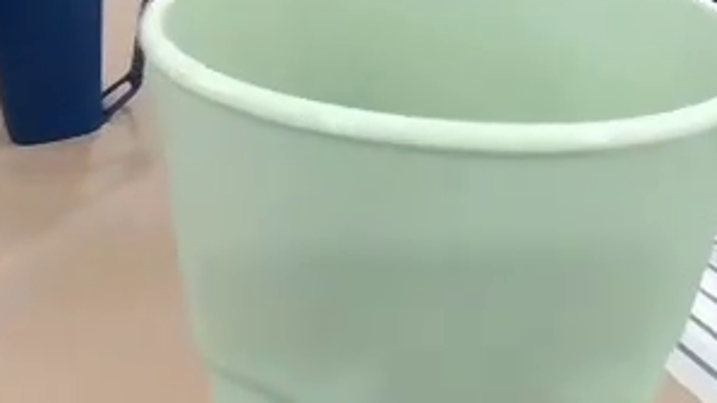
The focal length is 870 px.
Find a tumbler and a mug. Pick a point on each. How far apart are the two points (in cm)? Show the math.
Tumbler: at (454, 341), depth ~ 9.5 cm
Mug: at (49, 15), depth ~ 39.3 cm
Difference across the image ~ 20.9 cm
Depth difference = 39.3 - 9.5 = 29.8 cm
Straight-line distance = sqrt(difference across the image**2 + depth difference**2) = sqrt(20.9**2 + 29.8**2) = 36.4 cm
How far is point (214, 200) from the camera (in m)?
0.097
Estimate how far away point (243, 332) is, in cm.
10.7
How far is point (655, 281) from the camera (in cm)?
10.0
